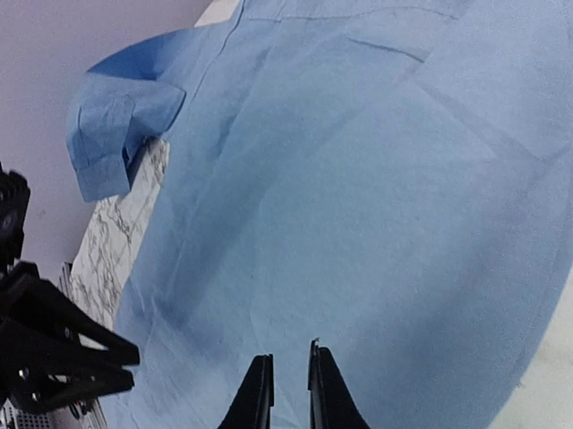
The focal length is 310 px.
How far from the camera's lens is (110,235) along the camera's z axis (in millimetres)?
401

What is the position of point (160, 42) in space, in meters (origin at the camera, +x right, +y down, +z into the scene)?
(-0.184, -0.264, 0.405)

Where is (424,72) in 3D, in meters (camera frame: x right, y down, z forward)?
(0.092, -0.088, 0.165)

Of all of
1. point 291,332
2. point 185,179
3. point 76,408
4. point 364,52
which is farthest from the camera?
point 76,408

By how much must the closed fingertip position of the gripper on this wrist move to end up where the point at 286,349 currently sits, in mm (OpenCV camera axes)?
(3, 35, 88)

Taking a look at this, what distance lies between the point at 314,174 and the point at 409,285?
9.7 centimetres

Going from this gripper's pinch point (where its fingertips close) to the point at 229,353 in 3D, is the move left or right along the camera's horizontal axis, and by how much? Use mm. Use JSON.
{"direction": "left", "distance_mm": 38}

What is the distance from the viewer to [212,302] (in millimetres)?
236

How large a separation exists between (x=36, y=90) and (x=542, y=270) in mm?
611

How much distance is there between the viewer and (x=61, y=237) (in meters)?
0.496

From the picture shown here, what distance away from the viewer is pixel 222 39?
348 mm

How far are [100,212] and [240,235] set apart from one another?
0.342 metres

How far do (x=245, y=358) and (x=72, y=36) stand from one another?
51.2 centimetres

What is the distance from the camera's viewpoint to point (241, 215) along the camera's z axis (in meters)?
0.241

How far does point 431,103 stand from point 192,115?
0.854 ft

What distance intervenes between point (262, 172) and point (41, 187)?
44.7 cm

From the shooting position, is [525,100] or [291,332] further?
[291,332]

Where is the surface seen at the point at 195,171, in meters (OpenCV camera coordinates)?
(-0.083, -0.041, 0.297)

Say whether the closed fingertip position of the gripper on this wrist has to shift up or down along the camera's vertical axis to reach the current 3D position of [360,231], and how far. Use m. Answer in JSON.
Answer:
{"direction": "up", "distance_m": 0.041}

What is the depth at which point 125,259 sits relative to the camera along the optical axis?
0.351 m

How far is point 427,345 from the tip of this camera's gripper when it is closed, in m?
0.085

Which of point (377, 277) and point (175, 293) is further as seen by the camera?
point (175, 293)

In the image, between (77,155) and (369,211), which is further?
(77,155)

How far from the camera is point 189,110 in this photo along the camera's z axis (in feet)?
1.127

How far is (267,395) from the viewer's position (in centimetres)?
7.4

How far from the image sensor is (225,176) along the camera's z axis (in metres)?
0.266

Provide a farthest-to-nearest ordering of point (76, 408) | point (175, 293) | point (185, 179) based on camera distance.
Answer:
point (76, 408) > point (185, 179) > point (175, 293)
